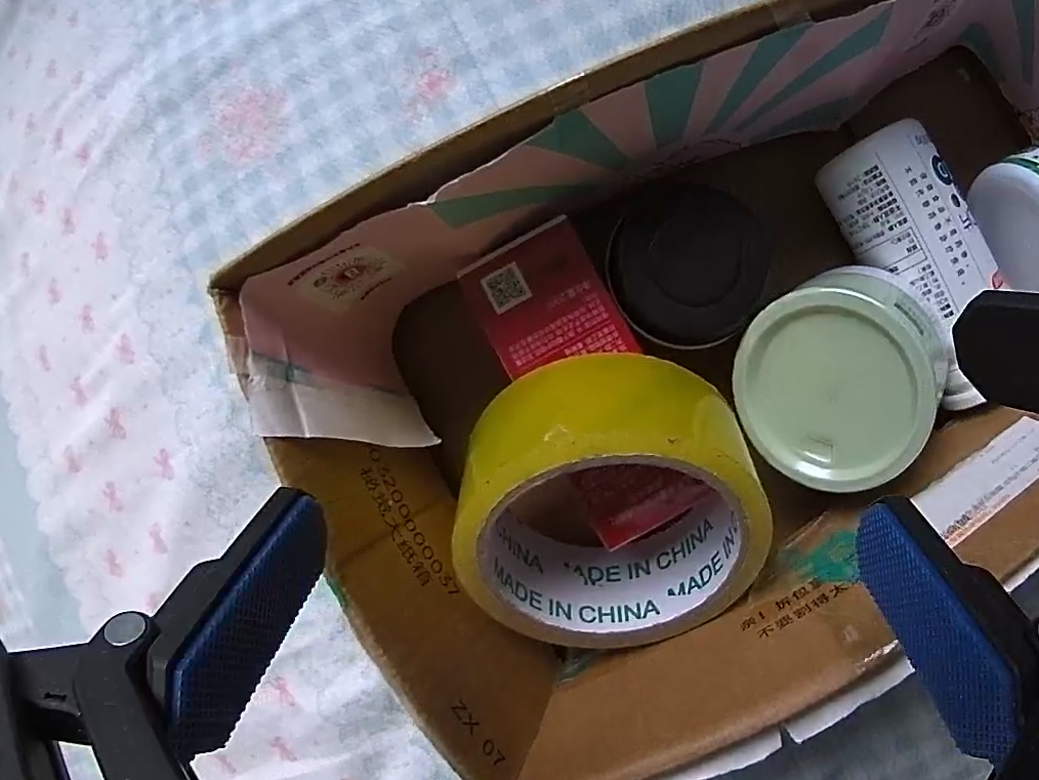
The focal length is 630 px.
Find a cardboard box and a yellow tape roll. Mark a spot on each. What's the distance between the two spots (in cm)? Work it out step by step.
Cardboard box: pixel (540, 729), depth ≈ 17.3 cm
Yellow tape roll: pixel (596, 409), depth ≈ 16.8 cm
Offset in the image plane ≈ 11.1 cm
Depth offset = 17.3 - 16.8 = 0.5 cm
Distance = sqrt(offset in the image plane^2 + depth offset^2) = sqrt(11.1^2 + 0.5^2) = 11.1 cm
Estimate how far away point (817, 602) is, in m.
0.17
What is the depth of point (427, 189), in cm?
15.9
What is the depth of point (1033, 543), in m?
0.14
